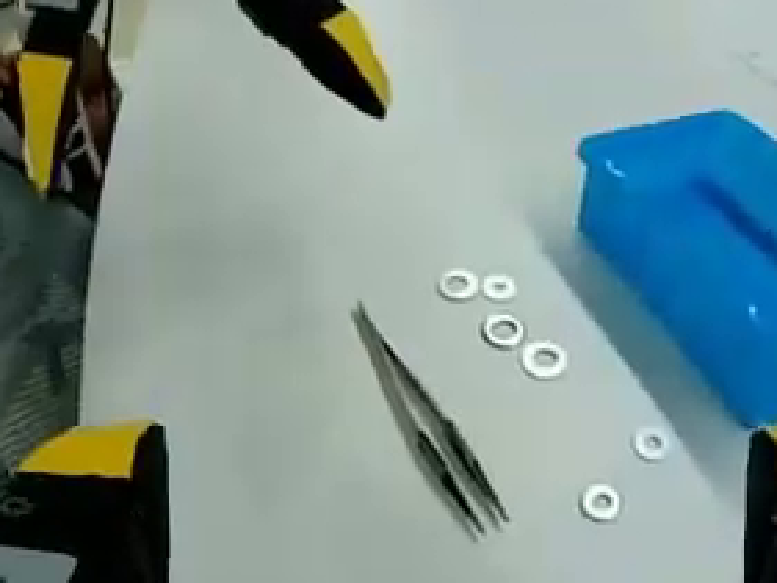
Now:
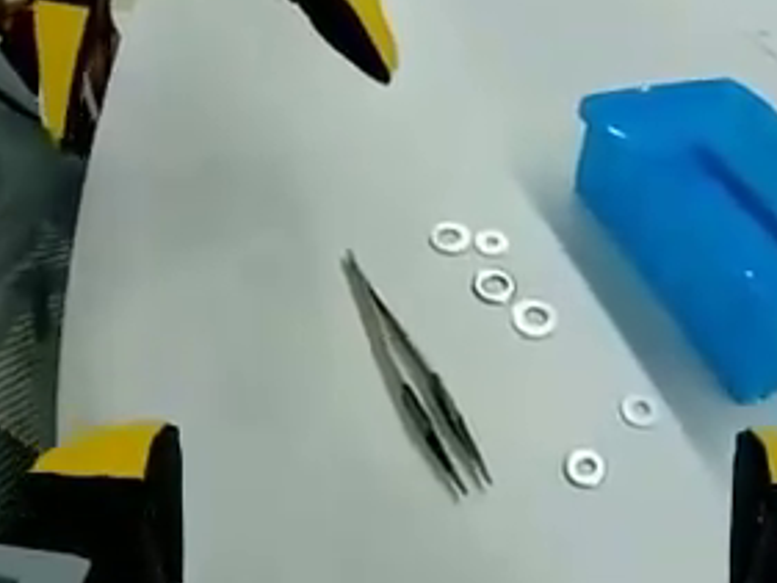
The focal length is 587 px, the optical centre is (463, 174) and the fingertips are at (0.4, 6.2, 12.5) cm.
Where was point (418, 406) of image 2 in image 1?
[433, 452]
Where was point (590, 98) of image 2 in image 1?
[589, 139]
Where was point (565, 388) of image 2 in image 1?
[578, 426]
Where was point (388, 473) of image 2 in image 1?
[405, 516]
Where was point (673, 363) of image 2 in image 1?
[682, 394]
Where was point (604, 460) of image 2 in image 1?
[619, 494]
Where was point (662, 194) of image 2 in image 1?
[665, 228]
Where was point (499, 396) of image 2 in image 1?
[513, 438]
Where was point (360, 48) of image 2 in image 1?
[353, 86]
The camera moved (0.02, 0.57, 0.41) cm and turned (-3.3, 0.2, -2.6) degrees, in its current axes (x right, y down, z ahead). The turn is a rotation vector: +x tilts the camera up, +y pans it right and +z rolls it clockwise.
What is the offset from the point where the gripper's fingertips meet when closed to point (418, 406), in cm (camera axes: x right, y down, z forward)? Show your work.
In image 1: (433, 452)
Lens distortion: too large to triangulate
Depth by eye ~ 20.8 cm
Right of the camera ~ -1.7 cm
Down from the camera ~ 8.7 cm
Offset = (right, down, depth) - fingertips = (-1.7, 8.7, 20.8) - (0.4, 6.2, 12.5) = (-2.1, 2.5, 8.3) cm
Between the fingers? no
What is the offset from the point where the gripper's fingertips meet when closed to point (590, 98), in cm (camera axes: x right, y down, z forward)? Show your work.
In image 1: (589, 139)
Lens distortion: too large to triangulate
Depth by eye ~ 29.4 cm
Right of the camera ~ 6.5 cm
Down from the camera ~ -3.9 cm
Offset = (right, down, depth) - fingertips = (6.5, -3.9, 29.4) - (0.4, 6.2, 12.5) = (6.1, -10.1, 16.9) cm
Between the fingers? no
